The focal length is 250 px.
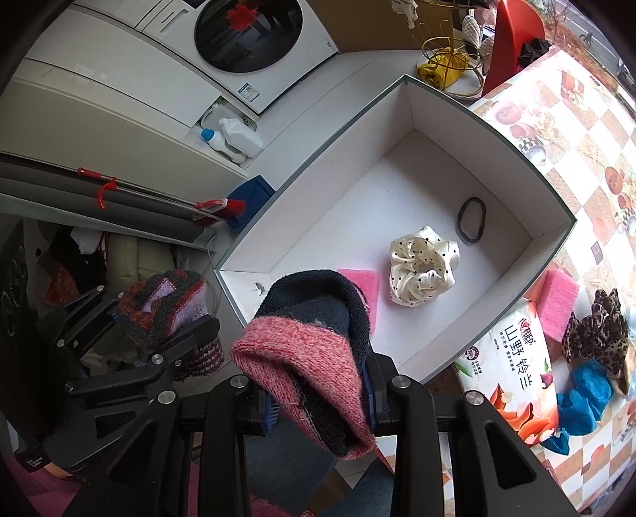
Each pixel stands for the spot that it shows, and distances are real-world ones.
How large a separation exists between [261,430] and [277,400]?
0.01m

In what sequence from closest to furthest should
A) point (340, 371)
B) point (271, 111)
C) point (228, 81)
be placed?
point (340, 371) < point (228, 81) < point (271, 111)

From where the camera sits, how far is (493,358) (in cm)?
16.1

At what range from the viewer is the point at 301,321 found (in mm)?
84

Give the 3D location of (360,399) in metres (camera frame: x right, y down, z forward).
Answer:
(0.014, 0.044, 0.076)

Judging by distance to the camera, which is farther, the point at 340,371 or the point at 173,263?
the point at 173,263

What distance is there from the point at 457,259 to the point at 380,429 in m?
0.17

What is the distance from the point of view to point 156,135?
627 mm

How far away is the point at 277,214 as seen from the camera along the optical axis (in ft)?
0.79

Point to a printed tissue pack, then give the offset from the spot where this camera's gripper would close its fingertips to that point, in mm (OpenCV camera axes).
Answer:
[512, 366], offset (163, 44, 21)

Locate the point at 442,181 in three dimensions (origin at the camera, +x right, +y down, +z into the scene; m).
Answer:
(0.139, -0.102, 0.241)

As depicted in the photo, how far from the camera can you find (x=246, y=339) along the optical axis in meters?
0.08

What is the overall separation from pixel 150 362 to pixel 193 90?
121.2 cm

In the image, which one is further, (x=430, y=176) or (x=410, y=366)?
(x=430, y=176)

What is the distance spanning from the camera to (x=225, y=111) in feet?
3.19

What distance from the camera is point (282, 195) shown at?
0.22 meters

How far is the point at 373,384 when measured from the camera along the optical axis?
0.08 m

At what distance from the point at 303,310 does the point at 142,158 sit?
0.96 metres
